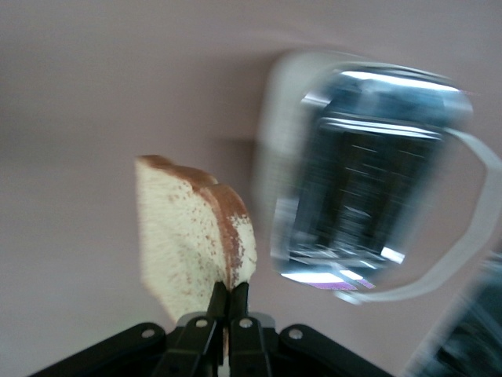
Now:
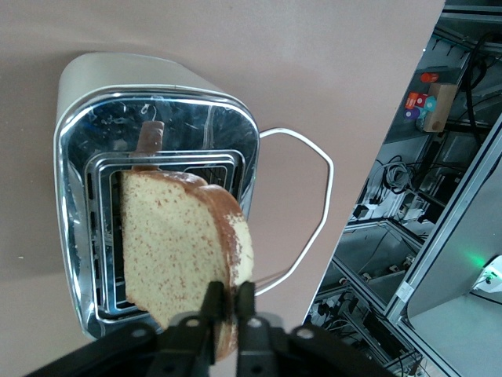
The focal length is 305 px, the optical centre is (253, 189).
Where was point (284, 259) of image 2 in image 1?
[425, 268]
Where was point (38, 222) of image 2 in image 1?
[231, 187]
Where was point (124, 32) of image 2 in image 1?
[327, 35]
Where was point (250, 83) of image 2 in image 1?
hidden
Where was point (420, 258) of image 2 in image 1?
out of view
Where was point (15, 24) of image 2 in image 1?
[255, 32]
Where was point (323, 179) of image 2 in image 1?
[486, 187]
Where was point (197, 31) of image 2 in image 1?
[386, 32]
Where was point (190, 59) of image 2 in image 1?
[375, 57]
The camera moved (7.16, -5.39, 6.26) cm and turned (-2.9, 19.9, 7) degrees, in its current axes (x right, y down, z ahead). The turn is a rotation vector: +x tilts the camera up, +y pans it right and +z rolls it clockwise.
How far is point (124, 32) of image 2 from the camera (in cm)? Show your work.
In image 1: (327, 35)
Lens distortion: small
Without the rotation = (327, 35) rotated by (2.9, -19.9, -7) degrees = (200, 16)
Parallax in x = 200 - 124 = 76 px
Pixels from centre = 200 - 253 = -53 px
Depth = (focal length * move right - pixels from centre * move ahead) / parallax = (305 * 7.16 - (-53) * 6.26) / 76 = (2183.8 - (-331.78)) / 76 = 2515.58 / 76 = 33.1 cm
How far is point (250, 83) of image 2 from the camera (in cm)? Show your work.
In image 1: hidden, so can't triangulate
Depth by eye: about 42.1 cm
